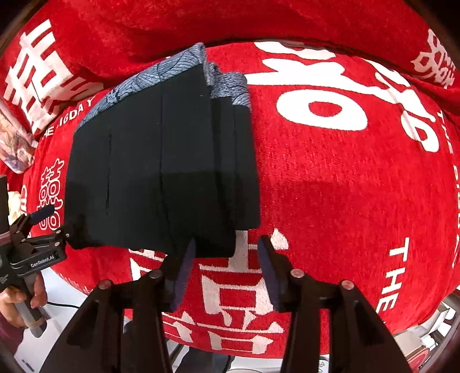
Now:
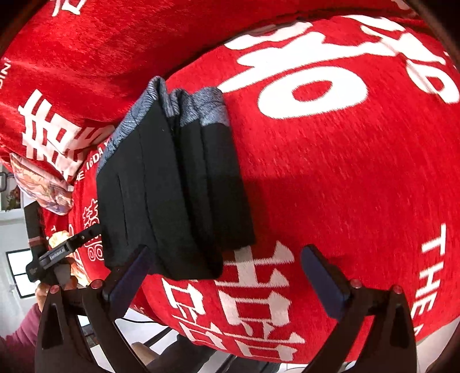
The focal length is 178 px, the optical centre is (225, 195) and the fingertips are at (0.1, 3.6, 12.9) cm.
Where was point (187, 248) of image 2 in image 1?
[210, 226]
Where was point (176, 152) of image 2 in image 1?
[212, 122]
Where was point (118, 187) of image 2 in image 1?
[108, 148]
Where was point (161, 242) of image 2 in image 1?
[175, 218]
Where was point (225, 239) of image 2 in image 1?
[240, 221]
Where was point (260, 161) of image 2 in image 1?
[270, 153]
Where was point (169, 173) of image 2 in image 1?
[202, 142]
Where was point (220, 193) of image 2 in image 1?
[244, 172]
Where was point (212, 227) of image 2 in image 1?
[235, 206]
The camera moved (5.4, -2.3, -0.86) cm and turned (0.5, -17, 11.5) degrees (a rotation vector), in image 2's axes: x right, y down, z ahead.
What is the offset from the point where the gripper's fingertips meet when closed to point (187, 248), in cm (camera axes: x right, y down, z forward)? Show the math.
Same point in image 1: (210, 226)
Lens distortion: small
Without the rotation = (210, 226) rotated by (-0.5, 17, -11.5) degrees = (270, 225)
Shift in x = 270 - 187 = 83 px
Pixels from centre = 270 - 225 = 45 px
Depth = (focal length * move right - pixels from centre * move ahead) / shift = (178 * 5.4 - 45 * (-0.86)) / 83 = (961.2 - (-38.7)) / 83 = 999.9 / 83 = 12.0 cm
Right of the camera: about -2.7 cm
Down from the camera: about 3.7 cm
Offset = (right, down, depth) - fingertips = (-2.7, 3.7, 12.0) - (0.1, 3.6, 12.9) = (-2.8, 0.1, -0.9) cm
Between the fingers? maybe
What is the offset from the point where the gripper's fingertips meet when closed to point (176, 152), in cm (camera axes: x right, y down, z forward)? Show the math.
Same point in image 1: (212, 122)
Lens distortion: small
Without the rotation = (212, 122) rotated by (-0.5, 17, -11.5) degrees = (251, 122)
Shift in x = 251 - 176 = 75 px
Pixels from centre = 251 - 225 = 26 px
Depth = (focal length * move right - pixels from centre * move ahead) / shift = (178 * 5.4 - 26 * (-0.86)) / 75 = (961.2 - (-22.36)) / 75 = 983.56 / 75 = 13.1 cm
Right of the camera: about -3.8 cm
Down from the camera: about -3.3 cm
Offset = (right, down, depth) - fingertips = (-3.8, -3.3, 13.1) - (0.1, 3.6, 12.9) = (-3.9, -6.9, 0.2) cm
Between the fingers? no
